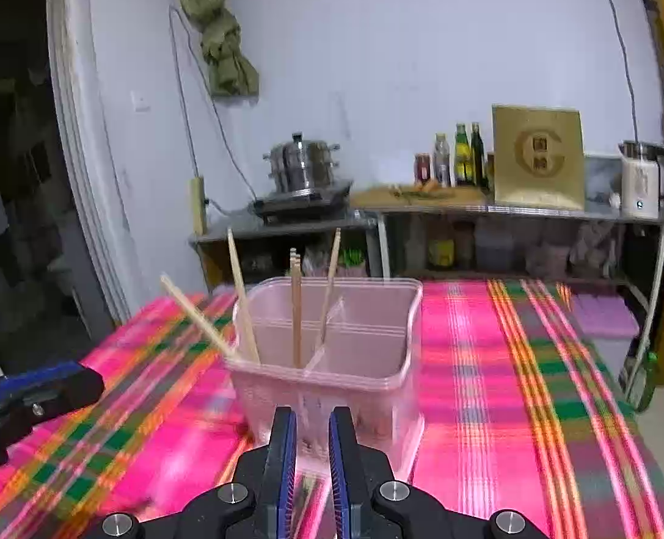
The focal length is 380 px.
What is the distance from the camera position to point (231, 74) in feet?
4.899

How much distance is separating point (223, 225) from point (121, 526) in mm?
1486

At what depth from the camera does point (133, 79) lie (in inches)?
43.10

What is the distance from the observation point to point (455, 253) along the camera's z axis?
4.801ft

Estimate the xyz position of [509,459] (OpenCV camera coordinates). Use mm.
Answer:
(154, 155, 264)

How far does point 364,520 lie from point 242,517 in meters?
0.026

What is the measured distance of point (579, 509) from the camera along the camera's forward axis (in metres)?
0.197

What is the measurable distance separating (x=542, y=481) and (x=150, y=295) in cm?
130.2

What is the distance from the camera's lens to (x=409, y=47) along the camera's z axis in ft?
4.415

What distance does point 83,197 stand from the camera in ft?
3.630

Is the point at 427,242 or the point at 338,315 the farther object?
the point at 427,242

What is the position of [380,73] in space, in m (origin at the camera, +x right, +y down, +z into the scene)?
(0.212, -0.831, 1.425)

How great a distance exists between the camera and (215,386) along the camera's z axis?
429 mm

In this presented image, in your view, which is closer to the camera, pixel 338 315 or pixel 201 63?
pixel 338 315

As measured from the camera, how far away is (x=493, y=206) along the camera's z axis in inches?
41.87

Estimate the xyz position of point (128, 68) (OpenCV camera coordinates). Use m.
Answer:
(-0.699, -0.756, 1.066)

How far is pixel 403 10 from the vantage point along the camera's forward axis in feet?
4.226

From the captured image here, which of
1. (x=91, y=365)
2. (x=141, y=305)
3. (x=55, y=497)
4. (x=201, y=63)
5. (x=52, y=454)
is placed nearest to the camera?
(x=55, y=497)

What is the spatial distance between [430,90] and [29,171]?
2.820 m

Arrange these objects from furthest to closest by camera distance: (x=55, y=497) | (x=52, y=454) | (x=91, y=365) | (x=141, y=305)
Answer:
(x=141, y=305) > (x=91, y=365) > (x=52, y=454) > (x=55, y=497)

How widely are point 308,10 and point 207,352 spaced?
1.563m

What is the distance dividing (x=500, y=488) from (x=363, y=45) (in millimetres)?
1619

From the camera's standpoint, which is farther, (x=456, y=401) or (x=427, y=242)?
(x=427, y=242)
